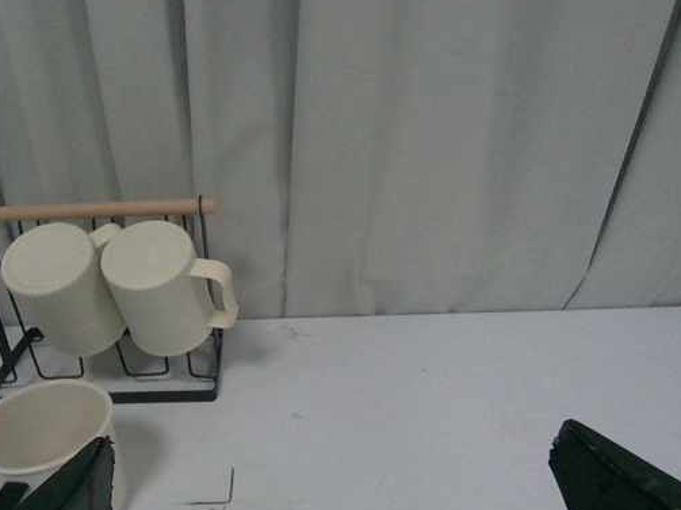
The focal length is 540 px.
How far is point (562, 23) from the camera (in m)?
0.45
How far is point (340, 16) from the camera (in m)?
0.44
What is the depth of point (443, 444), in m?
0.46
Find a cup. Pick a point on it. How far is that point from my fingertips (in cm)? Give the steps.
Where the fingertips would meet: pixel (309, 440), depth ≈ 10.0 cm
Cup: pixel (52, 272), depth ≈ 41.9 cm
Ahead = object depth - fingertip depth = 41.9 - 10.0 = 31.9 cm
Right of the fingertips ≈ -17.5 cm
Down from the fingertips ≈ -5.9 cm
Distance = √(ahead² + right² + down²) = √(31.9² + (-17.5)² + (-5.9)²) = 36.9 cm
